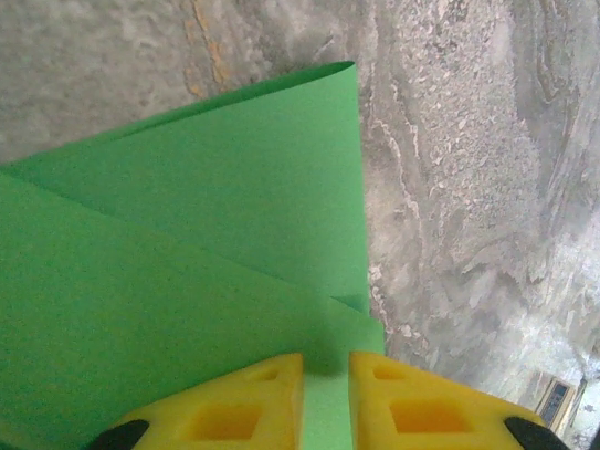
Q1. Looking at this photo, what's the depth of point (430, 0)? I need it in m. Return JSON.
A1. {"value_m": 0.091}

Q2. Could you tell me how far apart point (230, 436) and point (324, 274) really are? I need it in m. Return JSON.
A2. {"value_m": 0.033}

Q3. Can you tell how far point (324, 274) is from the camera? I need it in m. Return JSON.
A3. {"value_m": 0.086}

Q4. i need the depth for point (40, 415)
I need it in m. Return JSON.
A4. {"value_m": 0.057}

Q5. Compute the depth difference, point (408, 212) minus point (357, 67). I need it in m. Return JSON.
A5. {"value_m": 0.029}

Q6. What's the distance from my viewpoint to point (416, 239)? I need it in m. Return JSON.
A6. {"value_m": 0.118}

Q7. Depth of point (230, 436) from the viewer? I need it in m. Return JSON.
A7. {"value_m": 0.072}

